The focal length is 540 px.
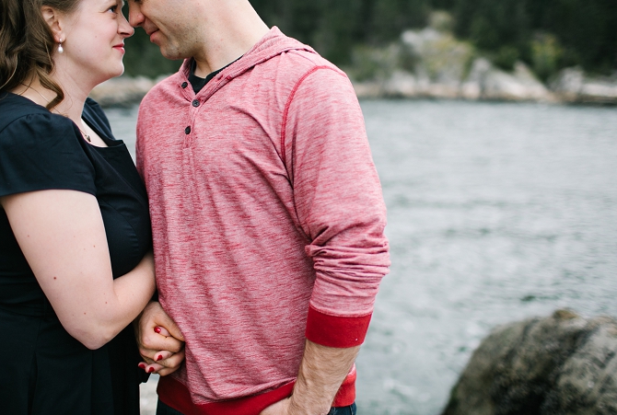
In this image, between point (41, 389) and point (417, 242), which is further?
point (417, 242)

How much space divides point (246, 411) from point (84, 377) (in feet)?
1.53

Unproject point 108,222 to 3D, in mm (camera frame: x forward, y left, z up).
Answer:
(1418, 523, -38)

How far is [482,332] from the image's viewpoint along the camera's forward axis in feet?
23.5

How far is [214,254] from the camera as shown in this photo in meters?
1.41

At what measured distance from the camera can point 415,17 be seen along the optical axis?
51094 mm

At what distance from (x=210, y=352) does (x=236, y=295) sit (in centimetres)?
18

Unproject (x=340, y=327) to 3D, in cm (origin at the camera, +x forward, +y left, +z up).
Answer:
(131, -8, -29)

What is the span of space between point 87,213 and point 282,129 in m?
0.51

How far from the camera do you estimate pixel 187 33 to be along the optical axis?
151cm

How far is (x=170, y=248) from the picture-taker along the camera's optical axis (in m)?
1.45

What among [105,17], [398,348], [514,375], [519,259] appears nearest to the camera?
[105,17]

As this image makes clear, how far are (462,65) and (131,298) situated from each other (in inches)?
1943

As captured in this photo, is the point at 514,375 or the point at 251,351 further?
the point at 514,375

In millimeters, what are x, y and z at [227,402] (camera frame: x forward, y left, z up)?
(1476, 219, -530)

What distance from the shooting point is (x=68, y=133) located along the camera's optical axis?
1.31 meters

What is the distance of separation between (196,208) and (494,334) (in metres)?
3.00

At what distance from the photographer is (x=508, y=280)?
909 cm

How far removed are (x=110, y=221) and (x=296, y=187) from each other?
1.65 feet

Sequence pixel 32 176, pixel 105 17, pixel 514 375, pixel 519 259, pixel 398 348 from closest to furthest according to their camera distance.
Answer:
pixel 32 176, pixel 105 17, pixel 514 375, pixel 398 348, pixel 519 259

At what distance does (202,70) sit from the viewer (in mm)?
1557

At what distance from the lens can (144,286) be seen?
59.1 inches
